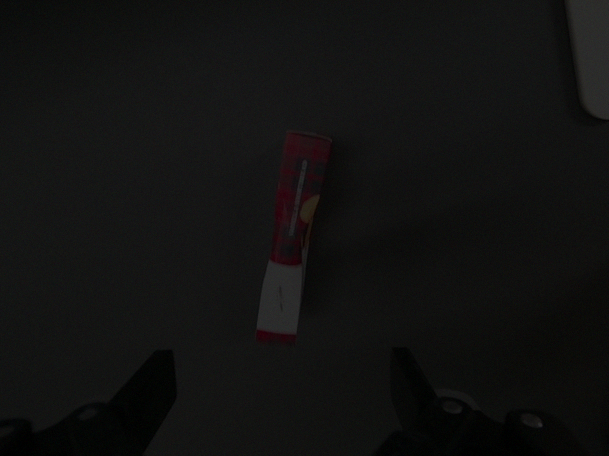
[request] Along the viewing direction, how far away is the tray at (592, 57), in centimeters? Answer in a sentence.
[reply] Looking through the camera, the tray at (592, 57) is about 38.6 centimeters away.
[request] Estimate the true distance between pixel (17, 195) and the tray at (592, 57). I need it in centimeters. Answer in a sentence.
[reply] The Euclidean distance from pixel (17, 195) to the tray at (592, 57) measures 65.5 centimeters.
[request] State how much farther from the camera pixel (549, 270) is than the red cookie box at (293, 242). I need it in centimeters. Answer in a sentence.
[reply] Behind the red cookie box at (293, 242), at a greater camera distance, sits pixel (549, 270), by 12.2 centimeters.
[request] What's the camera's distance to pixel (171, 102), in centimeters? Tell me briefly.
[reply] The image puts pixel (171, 102) at a depth of 40.3 centimeters.
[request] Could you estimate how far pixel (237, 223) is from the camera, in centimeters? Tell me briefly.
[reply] Pixel (237, 223) is at a depth of 43.8 centimeters.
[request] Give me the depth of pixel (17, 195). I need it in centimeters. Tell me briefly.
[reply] The depth of pixel (17, 195) is 43.0 centimeters.
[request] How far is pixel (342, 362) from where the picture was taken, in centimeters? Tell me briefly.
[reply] Along the camera's viewing axis, pixel (342, 362) is 48.6 centimeters out.
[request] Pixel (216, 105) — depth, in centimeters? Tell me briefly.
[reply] The depth of pixel (216, 105) is 40.4 centimeters.
